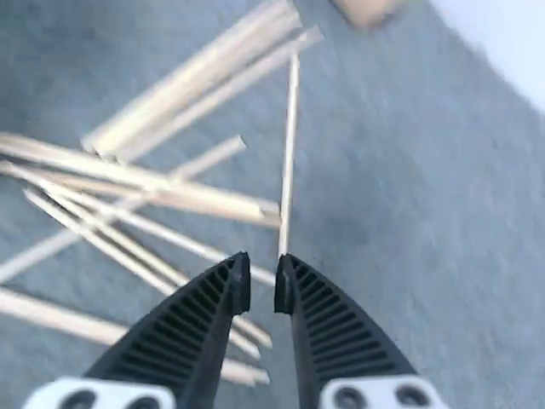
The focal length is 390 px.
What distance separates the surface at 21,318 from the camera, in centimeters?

24.0

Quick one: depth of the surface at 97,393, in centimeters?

7.1

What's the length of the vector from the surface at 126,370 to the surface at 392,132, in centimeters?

30.6

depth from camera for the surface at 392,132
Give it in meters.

0.338

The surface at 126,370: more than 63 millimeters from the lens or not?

yes

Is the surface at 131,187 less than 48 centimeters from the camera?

yes

